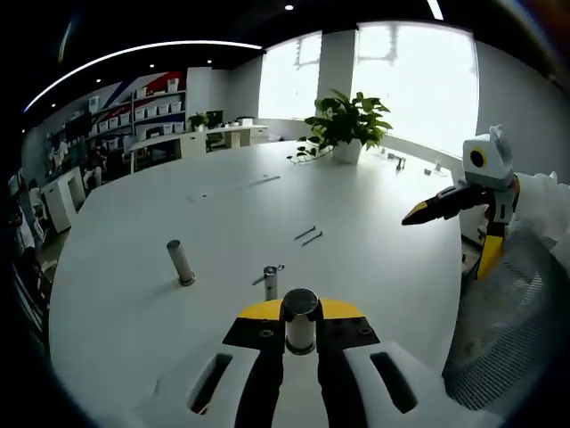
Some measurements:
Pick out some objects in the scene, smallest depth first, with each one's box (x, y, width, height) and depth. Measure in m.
1. white desk: [49, 142, 412, 284], 0.232 m
2. green potted plant: [297, 89, 95, 75], 0.745 m
3. white desk: [129, 125, 140, 49], 2.362 m
4. green potted plant: [189, 112, 19, 20], 2.632 m
5. white storage bin: [167, 78, 12, 15], 3.180 m
6. white storage bin: [174, 122, 10, 12], 3.844 m

